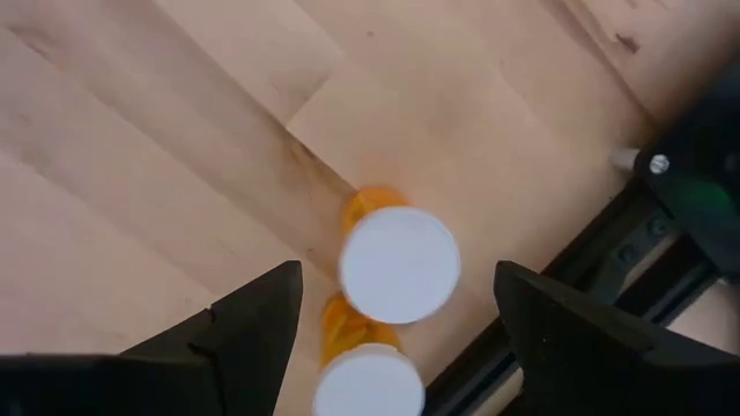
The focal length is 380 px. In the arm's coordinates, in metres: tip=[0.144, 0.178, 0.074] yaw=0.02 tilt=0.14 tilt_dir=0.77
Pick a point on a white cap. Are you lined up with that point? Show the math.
White cap: at (399, 261)
Going straight down, the gripper lands at: (390, 244)
Gap right in the image: about 0.004 m
Gap up in the image: about -0.006 m
Image right, in the arm's axes = (cos(yaw), sin(yaw)) = (cos(0.02), sin(0.02)) = (1.000, 0.020)
Image up, in the arm's axes = (-sin(yaw), cos(yaw)) = (-0.020, 1.000)
Move = gap right * image right + gap up * image up = 0.004 * (1.000, 0.020) + (-0.006) * (-0.020, 1.000) = (0.004, -0.006) m
New position = tip + move = (0.144, 0.178) + (0.004, -0.006) = (0.148, 0.172) m
Length of the move = sqrt(0.004^2 + (-0.006)^2) = 0.007 m
Lined up (within 0.02 m)? 0.007 < 0.02, so yes
